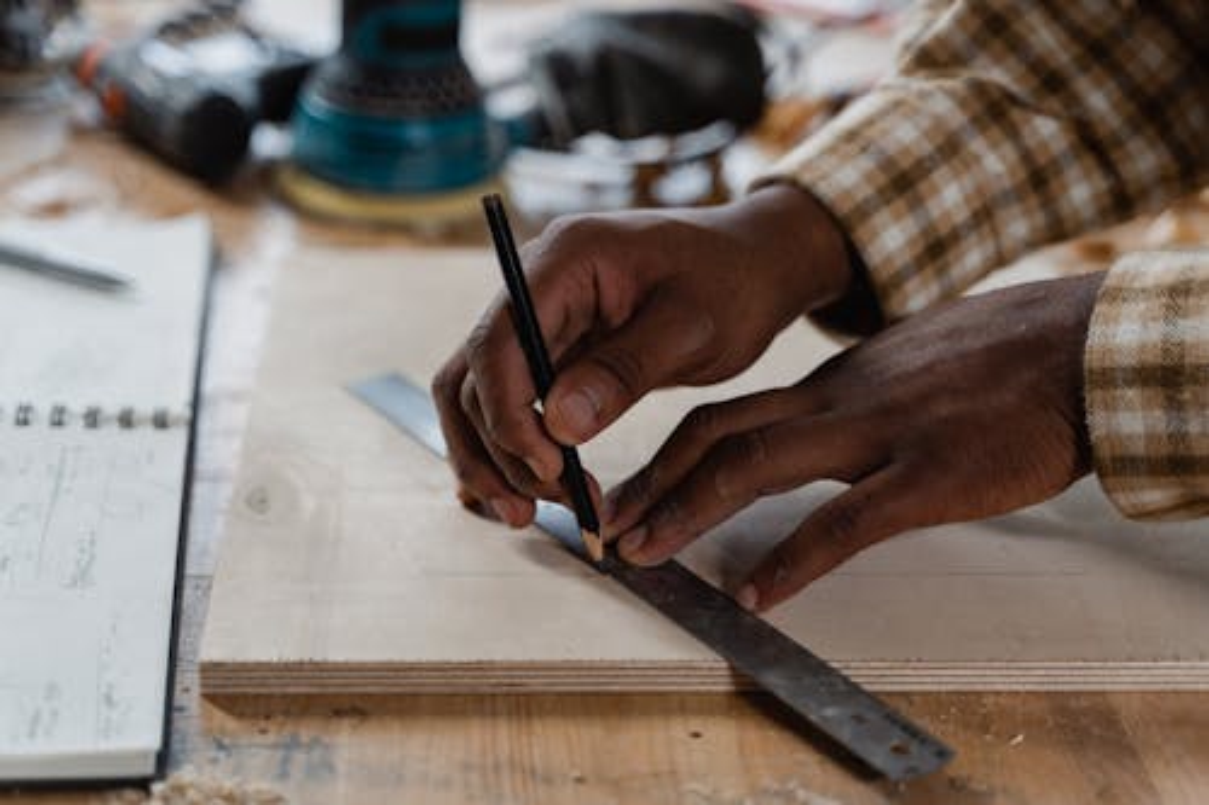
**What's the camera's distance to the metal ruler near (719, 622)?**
94.8 cm.

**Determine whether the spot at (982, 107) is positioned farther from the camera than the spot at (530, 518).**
Yes.

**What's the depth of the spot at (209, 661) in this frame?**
That's 91.9 cm.

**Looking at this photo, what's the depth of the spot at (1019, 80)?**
Estimated at 115.5 cm.

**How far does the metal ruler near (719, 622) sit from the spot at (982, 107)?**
Roughly 31.7 cm in a straight line.

